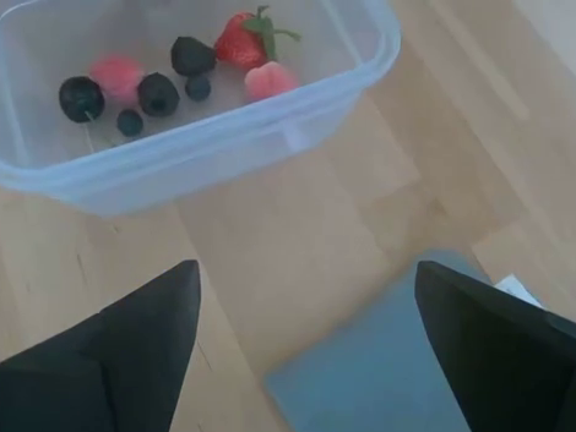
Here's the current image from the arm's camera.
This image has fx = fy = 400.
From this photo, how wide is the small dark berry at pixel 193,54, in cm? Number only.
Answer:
2.6
